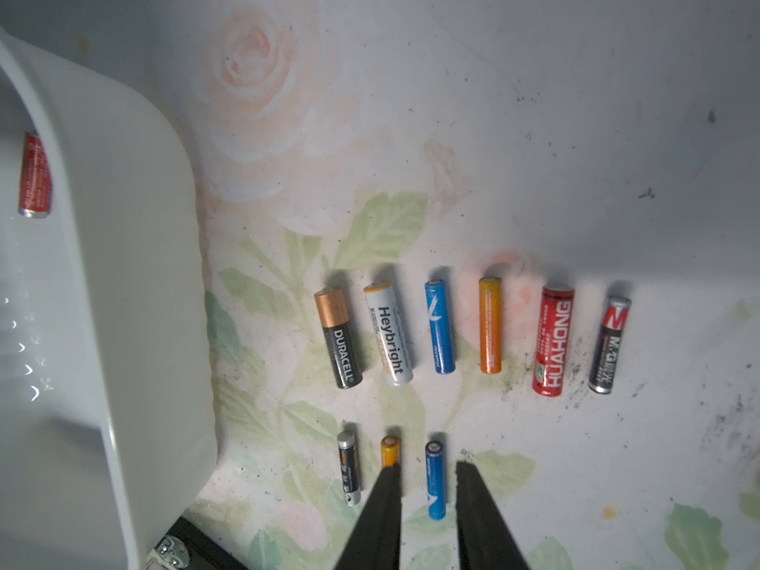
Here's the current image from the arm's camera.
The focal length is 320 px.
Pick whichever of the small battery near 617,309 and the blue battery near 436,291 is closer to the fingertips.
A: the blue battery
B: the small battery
A
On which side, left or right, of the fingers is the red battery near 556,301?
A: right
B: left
A
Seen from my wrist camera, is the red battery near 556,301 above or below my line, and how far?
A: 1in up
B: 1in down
A
